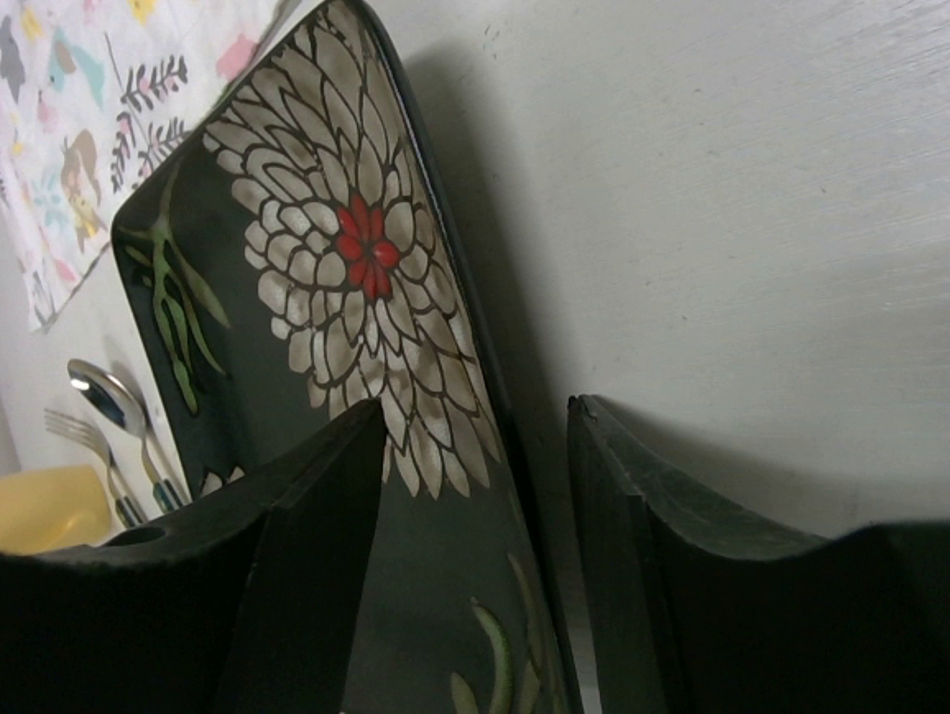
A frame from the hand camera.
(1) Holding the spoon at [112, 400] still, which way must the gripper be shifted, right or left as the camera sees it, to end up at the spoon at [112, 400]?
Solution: left
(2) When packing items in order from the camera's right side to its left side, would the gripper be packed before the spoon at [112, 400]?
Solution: yes
